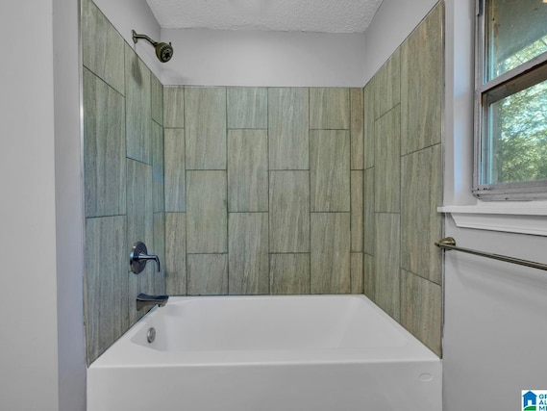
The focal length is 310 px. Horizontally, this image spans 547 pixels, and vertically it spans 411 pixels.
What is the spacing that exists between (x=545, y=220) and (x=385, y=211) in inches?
39.8

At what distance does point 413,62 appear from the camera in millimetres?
1438

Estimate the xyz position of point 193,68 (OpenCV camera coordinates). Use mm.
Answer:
(-541, -923, 2112)

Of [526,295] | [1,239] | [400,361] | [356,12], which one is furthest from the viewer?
[356,12]

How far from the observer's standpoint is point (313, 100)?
215 centimetres

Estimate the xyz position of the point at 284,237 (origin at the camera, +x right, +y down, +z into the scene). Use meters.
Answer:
(0.07, 0.22, 2.16)

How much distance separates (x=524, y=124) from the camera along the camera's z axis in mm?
967

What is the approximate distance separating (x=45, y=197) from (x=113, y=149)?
451mm

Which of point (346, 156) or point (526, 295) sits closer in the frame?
point (526, 295)

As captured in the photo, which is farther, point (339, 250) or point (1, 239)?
point (339, 250)

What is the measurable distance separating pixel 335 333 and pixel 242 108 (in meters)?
1.59

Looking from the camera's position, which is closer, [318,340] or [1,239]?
[1,239]

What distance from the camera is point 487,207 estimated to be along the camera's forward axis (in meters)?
0.95

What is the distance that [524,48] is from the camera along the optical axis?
3.16 ft

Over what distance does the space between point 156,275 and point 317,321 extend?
3.53 feet

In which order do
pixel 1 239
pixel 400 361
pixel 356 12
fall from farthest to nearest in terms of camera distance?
1. pixel 356 12
2. pixel 400 361
3. pixel 1 239

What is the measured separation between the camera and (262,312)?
2075 mm

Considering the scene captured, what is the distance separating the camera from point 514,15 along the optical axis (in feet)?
3.30

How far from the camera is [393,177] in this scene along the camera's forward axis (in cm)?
168

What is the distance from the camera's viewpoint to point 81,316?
114 centimetres

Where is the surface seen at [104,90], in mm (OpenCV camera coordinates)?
(-716, -484, 1314)

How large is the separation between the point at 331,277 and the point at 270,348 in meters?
0.62

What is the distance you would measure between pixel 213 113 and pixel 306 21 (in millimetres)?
834
